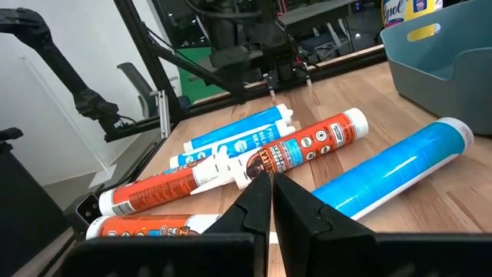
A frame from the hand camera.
remaining end effector advance to the orange-labelled sealant tube located at x=321, y=138 (m)?
Answer: 0.248 meters
I need to line up with the orange-labelled sealant tube located at x=321, y=138. How far sideways (m)?
Answer: 0.094 meters to the right
